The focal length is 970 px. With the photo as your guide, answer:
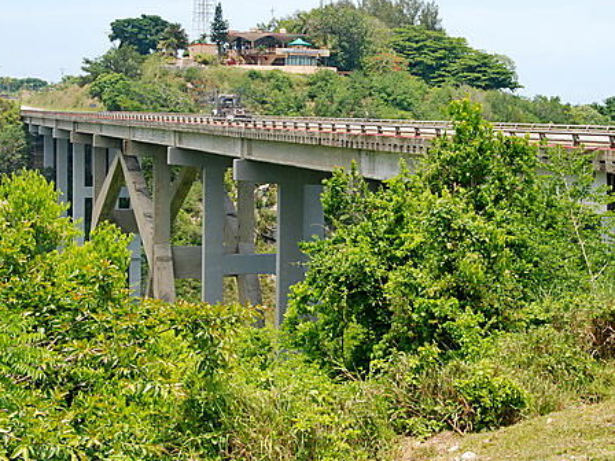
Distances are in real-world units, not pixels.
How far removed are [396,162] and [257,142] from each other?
35.2 feet

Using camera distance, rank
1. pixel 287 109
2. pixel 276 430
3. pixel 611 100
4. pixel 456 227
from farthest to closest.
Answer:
pixel 287 109 → pixel 611 100 → pixel 456 227 → pixel 276 430

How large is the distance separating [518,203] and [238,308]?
20.3 feet

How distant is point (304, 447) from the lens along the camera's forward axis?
7737 millimetres

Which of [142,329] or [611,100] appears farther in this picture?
[611,100]

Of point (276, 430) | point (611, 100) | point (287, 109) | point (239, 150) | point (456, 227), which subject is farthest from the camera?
point (287, 109)

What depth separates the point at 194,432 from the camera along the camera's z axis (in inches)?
335

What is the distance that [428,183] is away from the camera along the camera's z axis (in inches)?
602

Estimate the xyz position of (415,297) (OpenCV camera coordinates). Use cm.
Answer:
(134, 83, 1210)

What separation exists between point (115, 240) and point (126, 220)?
140 feet

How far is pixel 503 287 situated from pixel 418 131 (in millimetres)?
10934

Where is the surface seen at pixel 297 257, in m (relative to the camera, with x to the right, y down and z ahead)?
(-0.34, 0.90, 33.16)

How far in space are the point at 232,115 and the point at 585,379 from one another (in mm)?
39546

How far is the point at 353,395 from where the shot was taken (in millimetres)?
9487

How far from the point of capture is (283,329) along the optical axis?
49.2ft

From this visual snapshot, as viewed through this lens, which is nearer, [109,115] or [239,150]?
[239,150]

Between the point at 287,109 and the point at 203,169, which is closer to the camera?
the point at 203,169

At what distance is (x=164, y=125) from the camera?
136 ft

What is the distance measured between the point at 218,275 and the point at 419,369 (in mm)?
27719

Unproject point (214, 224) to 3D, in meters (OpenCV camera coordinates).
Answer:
(-3.55, -0.25, 38.13)

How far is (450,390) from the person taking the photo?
958 centimetres

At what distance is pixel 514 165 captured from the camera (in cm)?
1546

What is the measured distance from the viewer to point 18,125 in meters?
73.4
